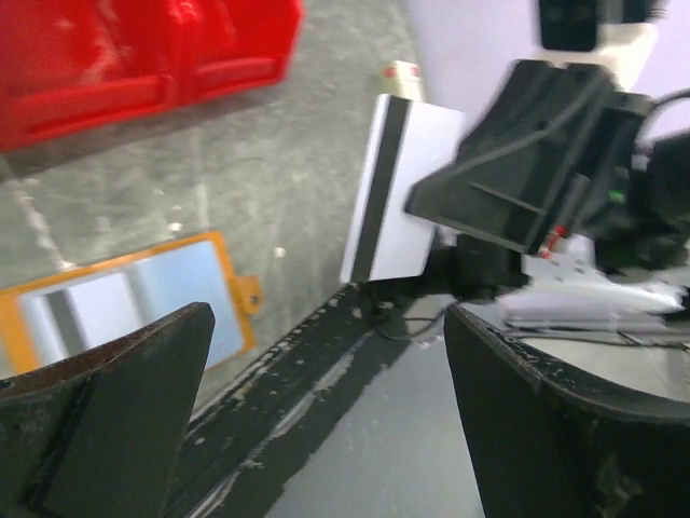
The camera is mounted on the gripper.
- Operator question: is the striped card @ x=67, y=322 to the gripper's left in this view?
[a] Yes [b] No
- a
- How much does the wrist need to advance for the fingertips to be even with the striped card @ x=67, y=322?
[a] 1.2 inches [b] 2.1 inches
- b
